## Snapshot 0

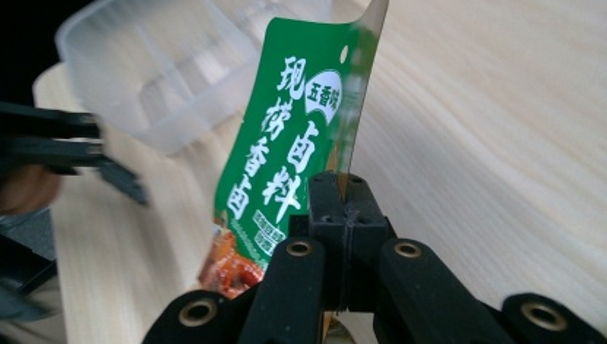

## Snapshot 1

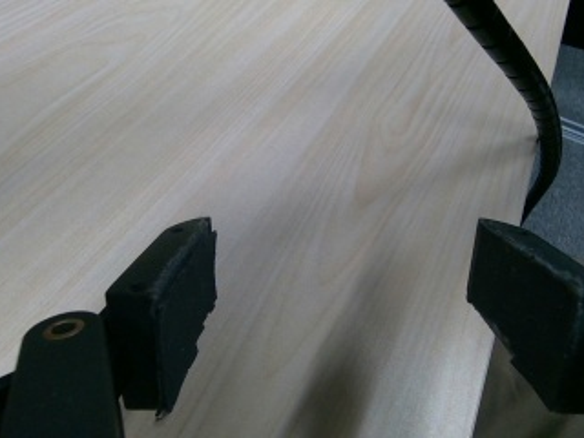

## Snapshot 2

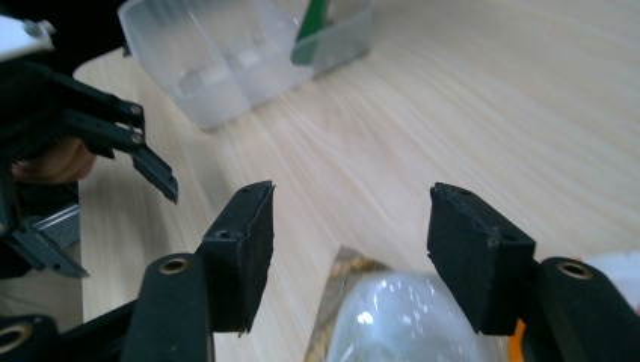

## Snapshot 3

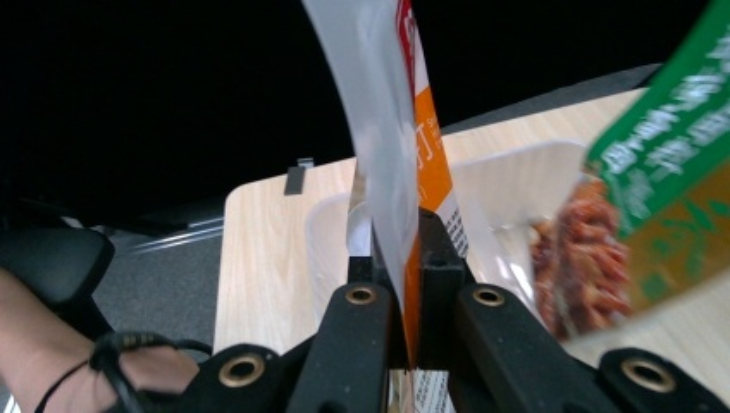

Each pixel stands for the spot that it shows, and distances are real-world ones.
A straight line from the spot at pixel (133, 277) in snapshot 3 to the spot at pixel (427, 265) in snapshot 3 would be 1365 mm long.
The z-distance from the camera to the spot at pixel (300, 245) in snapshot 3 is 391 mm.
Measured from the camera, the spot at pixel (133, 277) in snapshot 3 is 1192 mm away.
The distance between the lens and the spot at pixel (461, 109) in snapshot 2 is 293 mm.
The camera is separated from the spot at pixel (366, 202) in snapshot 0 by 88 mm.
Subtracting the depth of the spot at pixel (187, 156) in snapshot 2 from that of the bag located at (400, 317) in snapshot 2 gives -160 mm.
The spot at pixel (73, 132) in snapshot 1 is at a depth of 194 mm.
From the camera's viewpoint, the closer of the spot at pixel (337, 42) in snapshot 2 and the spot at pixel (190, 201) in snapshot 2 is the spot at pixel (190, 201) in snapshot 2.
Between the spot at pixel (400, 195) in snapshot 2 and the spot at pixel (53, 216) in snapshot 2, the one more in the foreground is the spot at pixel (400, 195) in snapshot 2.
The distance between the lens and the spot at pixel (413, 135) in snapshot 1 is 205 mm.
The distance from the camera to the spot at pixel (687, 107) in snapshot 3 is 209 mm.
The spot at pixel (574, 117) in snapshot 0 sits 241 mm from the camera.
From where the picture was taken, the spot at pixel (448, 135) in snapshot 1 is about 206 mm away.
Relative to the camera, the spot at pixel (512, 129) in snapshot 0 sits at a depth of 249 mm.
